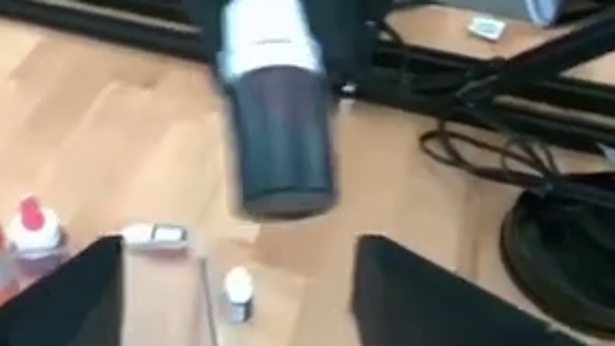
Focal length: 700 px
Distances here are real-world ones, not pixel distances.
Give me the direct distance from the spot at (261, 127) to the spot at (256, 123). 0.1 cm
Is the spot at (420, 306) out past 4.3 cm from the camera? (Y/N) Y
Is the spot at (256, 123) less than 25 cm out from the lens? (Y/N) Y
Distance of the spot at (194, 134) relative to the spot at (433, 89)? 21.4 cm
